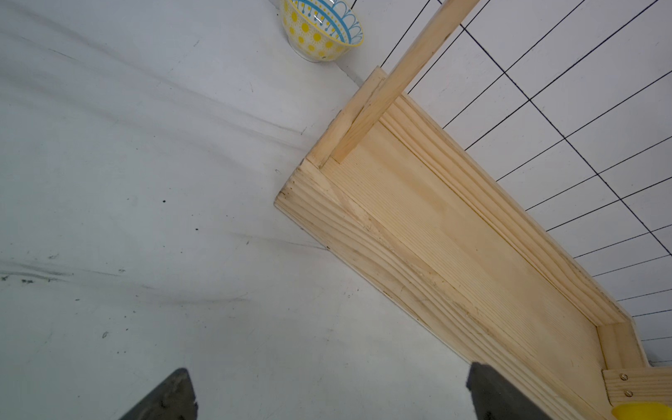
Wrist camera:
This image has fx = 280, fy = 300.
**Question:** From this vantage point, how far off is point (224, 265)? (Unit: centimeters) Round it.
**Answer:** Point (224, 265) sits about 20 centimeters away.

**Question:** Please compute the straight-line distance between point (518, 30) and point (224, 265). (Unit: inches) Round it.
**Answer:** I'd say 15 inches.

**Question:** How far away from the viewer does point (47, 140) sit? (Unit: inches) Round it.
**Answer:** Maybe 7 inches.

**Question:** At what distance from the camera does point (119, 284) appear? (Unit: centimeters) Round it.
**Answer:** That's 16 centimeters.

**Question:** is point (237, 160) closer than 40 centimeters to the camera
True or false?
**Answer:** True.

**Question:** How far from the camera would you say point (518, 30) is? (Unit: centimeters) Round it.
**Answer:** It's roughly 33 centimeters from the lens.

